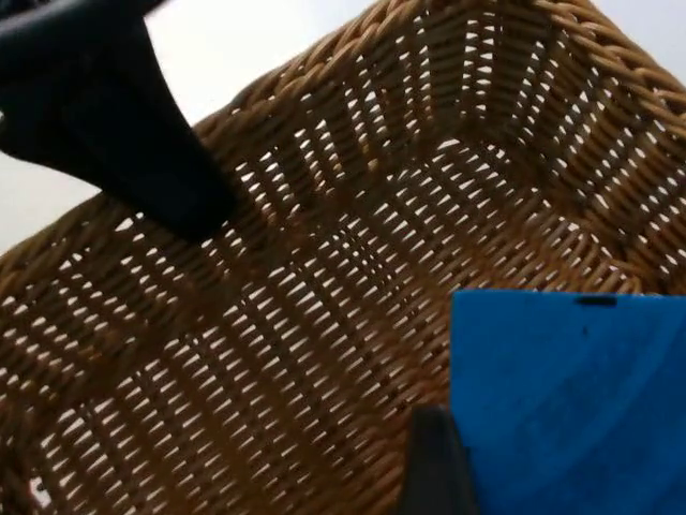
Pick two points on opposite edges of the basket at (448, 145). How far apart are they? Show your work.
Real size ~ 13.6 cm
Edge pixels: (213, 115), (413, 404)
Size in the image = sqrt((413 - 213)**2 + (404 - 115)**2) = 351 px
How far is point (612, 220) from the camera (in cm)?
27.2
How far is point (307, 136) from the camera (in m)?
0.256
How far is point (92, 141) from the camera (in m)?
0.191
